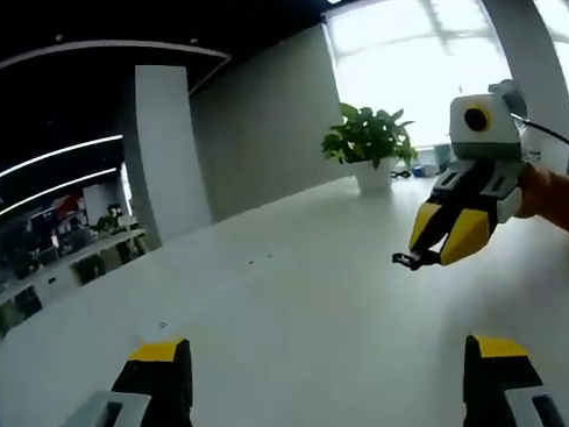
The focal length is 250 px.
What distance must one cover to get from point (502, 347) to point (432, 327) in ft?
0.43

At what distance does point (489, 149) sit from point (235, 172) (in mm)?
3186

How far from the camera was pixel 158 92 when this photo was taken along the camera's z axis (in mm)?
2233

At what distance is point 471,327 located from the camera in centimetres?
14.8

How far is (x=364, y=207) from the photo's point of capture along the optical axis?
686 mm

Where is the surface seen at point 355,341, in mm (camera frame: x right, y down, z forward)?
(59, 112, 189)

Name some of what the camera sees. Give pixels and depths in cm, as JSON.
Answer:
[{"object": "white pillar", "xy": [168, 150], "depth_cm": 239.6}, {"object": "potted plant", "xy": [368, 139], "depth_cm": 84.7}]

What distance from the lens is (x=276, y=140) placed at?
8.944ft

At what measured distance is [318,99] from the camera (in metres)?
2.33

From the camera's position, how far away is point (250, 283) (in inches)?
14.45

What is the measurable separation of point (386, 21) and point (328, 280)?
263.6 centimetres

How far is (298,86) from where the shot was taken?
2.41m

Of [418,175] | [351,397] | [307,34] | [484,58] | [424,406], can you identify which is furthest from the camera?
[307,34]

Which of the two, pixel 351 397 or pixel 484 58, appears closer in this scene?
pixel 351 397

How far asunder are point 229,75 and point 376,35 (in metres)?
1.90

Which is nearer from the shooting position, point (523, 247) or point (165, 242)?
point (523, 247)

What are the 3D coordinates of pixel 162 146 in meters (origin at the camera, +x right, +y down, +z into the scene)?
(-1.325, -0.721, 2.344)

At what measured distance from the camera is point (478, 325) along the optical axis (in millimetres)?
146
